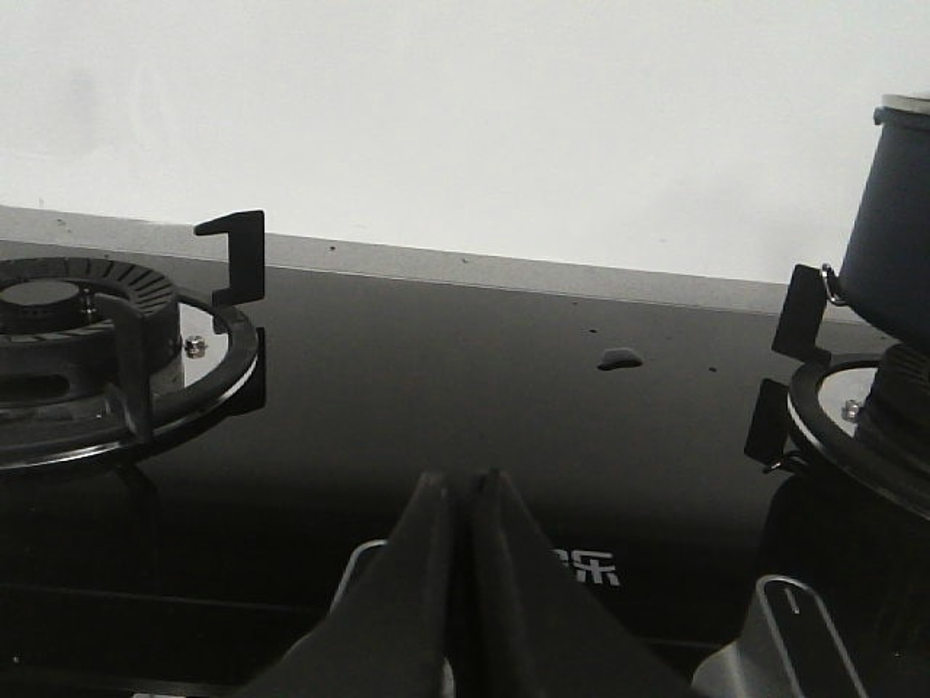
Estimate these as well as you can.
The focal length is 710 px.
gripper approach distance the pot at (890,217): 18.7 cm
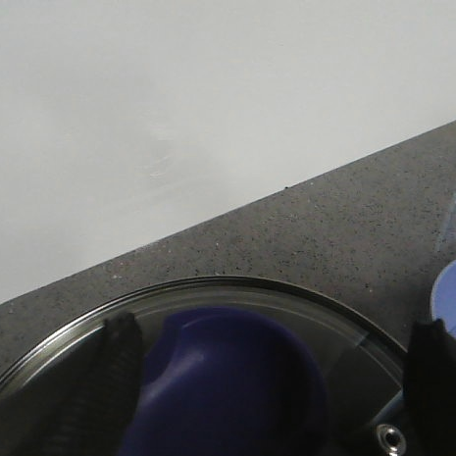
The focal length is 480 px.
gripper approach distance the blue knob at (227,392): 3.5 cm
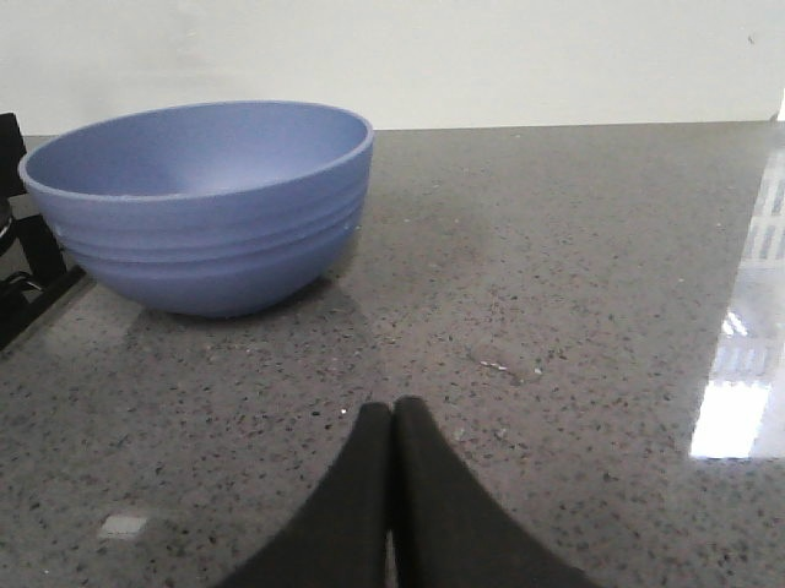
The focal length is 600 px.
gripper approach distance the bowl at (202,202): 10.8 cm
